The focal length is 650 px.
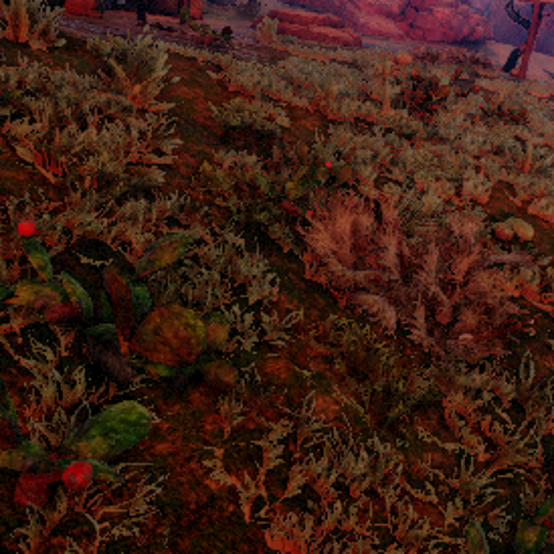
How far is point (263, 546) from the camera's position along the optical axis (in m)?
2.14

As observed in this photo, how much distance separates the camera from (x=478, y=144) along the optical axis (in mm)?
6470

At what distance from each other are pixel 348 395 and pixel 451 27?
94.5ft

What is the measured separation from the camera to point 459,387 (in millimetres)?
2980

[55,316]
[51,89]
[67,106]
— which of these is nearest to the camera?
[55,316]

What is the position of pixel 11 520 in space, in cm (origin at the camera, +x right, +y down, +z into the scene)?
(-68, 64, 196)

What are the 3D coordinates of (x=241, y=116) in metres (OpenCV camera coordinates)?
(-0.24, -1.25, 5.02)

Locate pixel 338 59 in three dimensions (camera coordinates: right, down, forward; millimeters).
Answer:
(1066, -3698, 10675)

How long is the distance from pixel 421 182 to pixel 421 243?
156 cm

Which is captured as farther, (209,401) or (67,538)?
(209,401)

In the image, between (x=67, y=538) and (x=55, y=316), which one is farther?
(x=55, y=316)

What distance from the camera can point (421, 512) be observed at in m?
2.36

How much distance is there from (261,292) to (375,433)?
92 centimetres

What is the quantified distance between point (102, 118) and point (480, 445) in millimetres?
2976

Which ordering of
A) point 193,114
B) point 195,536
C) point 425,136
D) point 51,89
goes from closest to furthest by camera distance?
1. point 195,536
2. point 51,89
3. point 193,114
4. point 425,136

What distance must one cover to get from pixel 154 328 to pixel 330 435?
857mm

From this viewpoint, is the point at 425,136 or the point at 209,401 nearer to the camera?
the point at 209,401

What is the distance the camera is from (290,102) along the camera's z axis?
613 centimetres

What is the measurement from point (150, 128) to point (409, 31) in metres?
26.9

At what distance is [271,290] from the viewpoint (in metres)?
3.20

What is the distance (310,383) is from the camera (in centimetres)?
273

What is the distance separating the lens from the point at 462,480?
8.25 feet

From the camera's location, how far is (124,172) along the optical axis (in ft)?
12.2
